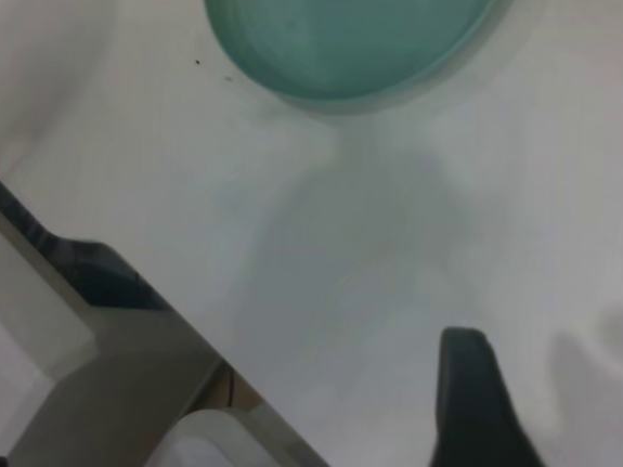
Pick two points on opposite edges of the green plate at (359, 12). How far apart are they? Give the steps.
Real span ≈ 16.9 cm
Edges: (212, 30), (491, 30)
Span in pixels = 491 - 212 = 279 px
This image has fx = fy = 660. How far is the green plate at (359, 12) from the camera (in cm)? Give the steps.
Depth = focal length * real span / span in pixels = 660 * 16.9 / 279 = 40.0 cm
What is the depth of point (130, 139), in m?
0.459
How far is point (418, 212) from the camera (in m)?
0.369
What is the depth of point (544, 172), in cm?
34.7
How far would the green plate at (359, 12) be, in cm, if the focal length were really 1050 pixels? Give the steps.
Depth = focal length * real span / span in pixels = 1050 * 16.9 / 279 = 63.6 cm
